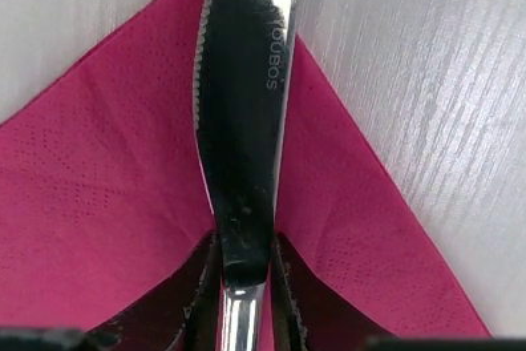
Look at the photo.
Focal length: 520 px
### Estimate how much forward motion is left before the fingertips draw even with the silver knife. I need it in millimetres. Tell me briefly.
Approximately 13 mm.

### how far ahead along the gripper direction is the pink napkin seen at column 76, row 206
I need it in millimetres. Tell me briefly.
Something like 9 mm.

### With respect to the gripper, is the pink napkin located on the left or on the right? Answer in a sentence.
The answer is left.

